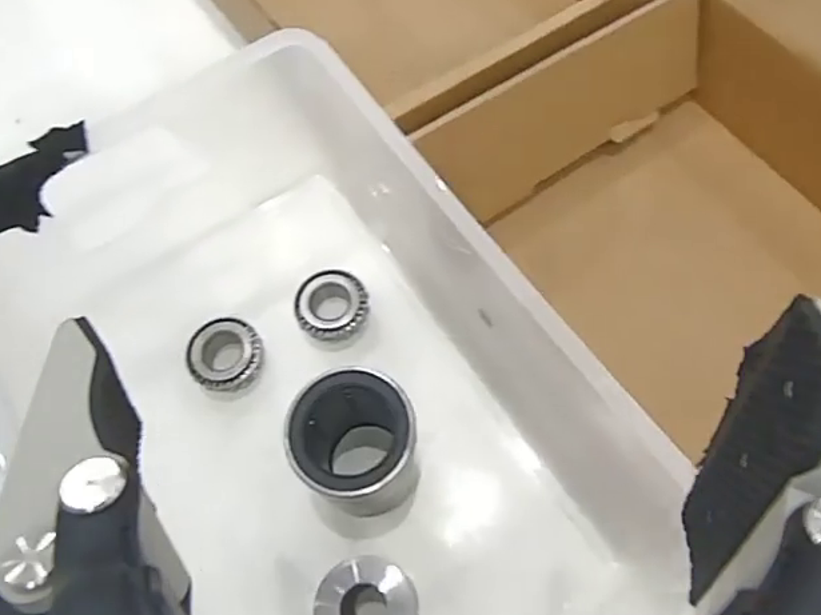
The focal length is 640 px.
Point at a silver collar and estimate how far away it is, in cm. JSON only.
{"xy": [363, 610], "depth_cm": 24.3}
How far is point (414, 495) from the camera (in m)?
0.298
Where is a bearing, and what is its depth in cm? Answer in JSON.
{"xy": [226, 356], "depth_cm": 32.9}
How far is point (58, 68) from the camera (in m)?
0.430
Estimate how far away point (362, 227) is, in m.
0.364
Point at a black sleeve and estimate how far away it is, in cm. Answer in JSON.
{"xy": [351, 444], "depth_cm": 29.8}
